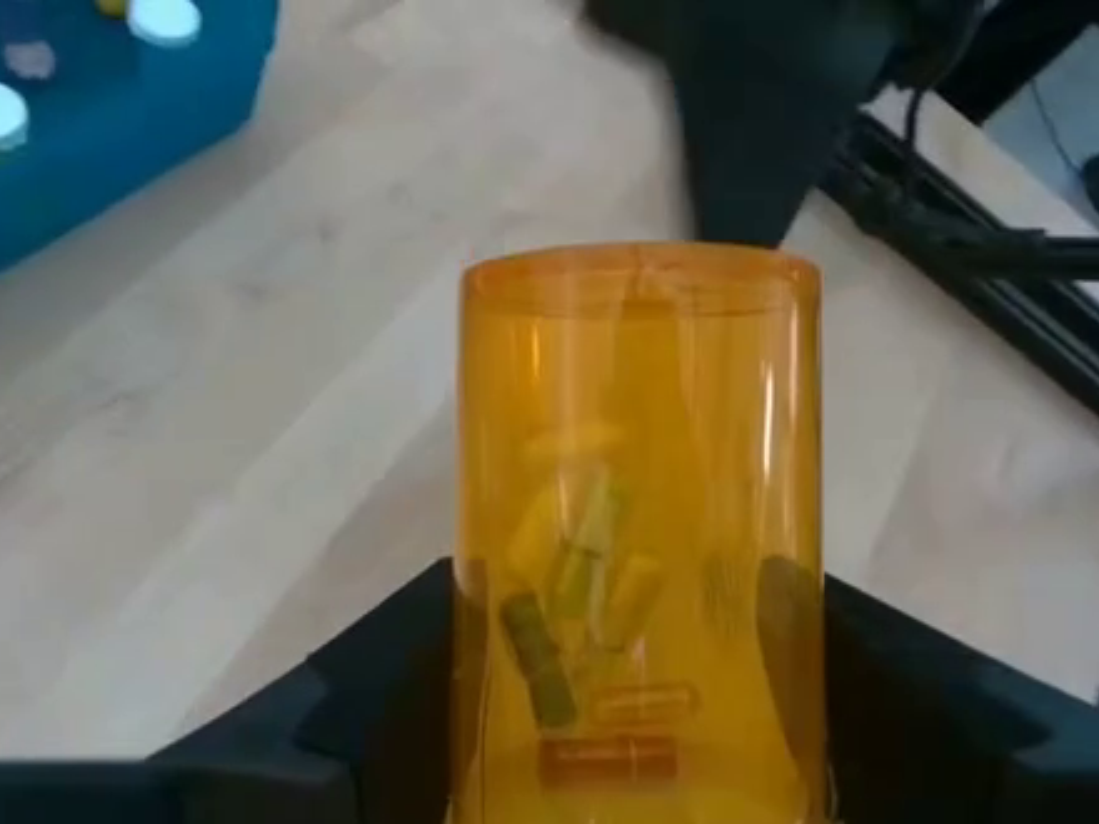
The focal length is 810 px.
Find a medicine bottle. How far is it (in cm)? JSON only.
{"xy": [638, 563], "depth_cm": 7.7}
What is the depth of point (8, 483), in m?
0.31
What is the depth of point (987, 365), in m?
0.54
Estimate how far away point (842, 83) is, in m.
0.14
